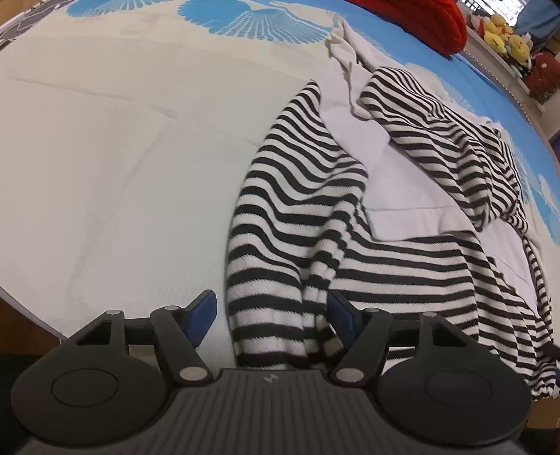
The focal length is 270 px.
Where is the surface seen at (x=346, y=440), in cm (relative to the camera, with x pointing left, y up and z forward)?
(-1.3, -4.1, 3.8)

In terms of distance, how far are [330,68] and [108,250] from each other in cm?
33.0

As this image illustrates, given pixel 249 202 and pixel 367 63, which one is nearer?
pixel 249 202

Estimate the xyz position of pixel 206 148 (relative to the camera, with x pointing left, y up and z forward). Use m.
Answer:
(0.062, 0.067, 0.213)

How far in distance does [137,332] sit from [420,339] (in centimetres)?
9.6

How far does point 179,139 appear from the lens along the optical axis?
20.9 cm

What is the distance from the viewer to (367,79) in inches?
12.03

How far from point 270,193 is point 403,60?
1.684 ft

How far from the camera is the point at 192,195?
0.631 ft

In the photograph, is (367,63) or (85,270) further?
(367,63)

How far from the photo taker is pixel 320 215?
20.6 centimetres

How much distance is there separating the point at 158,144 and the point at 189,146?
28mm

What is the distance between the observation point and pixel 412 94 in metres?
0.282

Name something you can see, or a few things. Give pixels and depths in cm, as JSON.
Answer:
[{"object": "cream bed sheet", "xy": [119, 171], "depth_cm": 18.2}, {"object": "black-and-white striped garment", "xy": [315, 207], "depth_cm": 20.8}]

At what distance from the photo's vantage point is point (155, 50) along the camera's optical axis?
0.252 m

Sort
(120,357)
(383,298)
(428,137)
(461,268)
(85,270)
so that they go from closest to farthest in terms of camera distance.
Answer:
(120,357)
(85,270)
(383,298)
(461,268)
(428,137)

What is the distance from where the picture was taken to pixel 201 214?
188 millimetres

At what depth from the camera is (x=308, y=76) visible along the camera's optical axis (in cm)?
30.0
